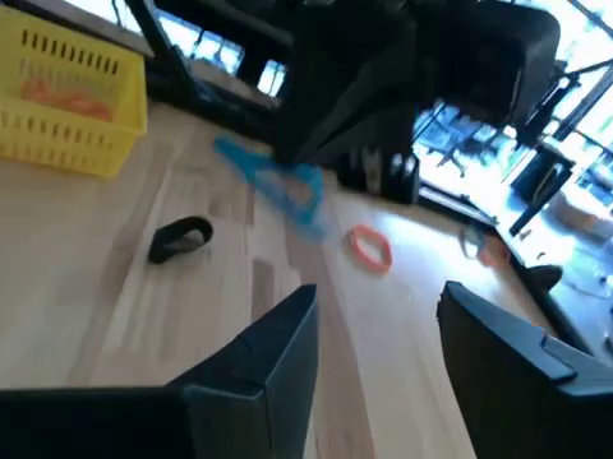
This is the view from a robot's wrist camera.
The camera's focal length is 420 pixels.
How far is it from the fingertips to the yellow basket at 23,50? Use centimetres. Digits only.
42.3
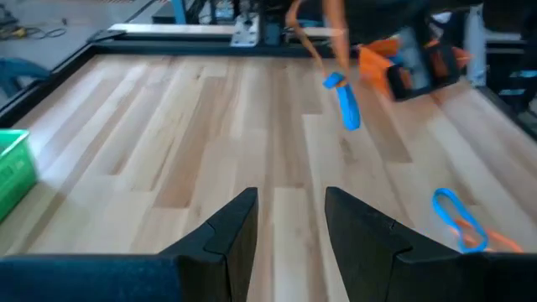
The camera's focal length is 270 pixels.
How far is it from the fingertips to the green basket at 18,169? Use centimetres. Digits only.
31.1
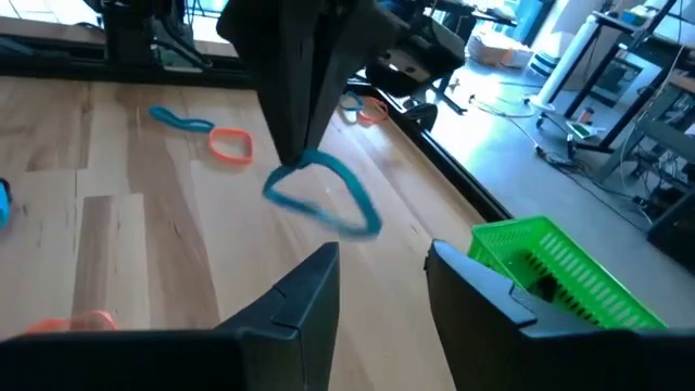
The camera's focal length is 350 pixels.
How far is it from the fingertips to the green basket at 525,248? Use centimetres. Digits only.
32.1
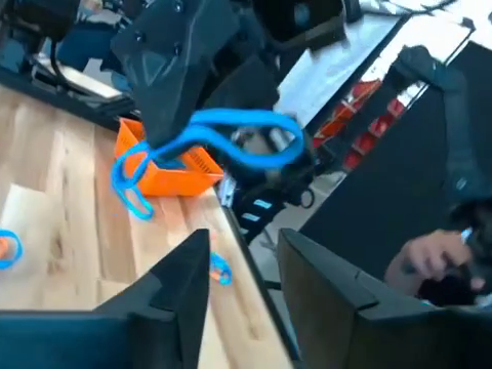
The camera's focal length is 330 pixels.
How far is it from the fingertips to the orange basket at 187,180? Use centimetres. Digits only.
38.0
